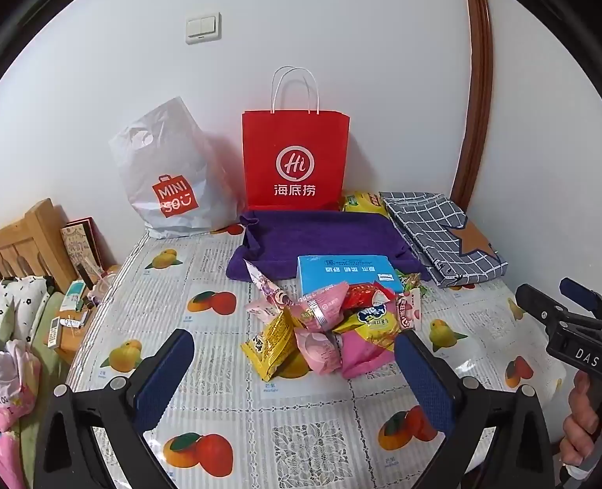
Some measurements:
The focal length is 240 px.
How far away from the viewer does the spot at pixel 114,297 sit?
I'd say 34.8 centimetres.
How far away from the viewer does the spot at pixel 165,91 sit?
I'd say 45.0 centimetres.
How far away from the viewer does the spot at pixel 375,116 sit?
I'd say 57.1 centimetres.
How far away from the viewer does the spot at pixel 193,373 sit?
I'd say 25.3 centimetres.
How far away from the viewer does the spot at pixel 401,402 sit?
I'd say 23.1 centimetres.
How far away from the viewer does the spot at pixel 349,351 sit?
I'd say 27.0 centimetres.
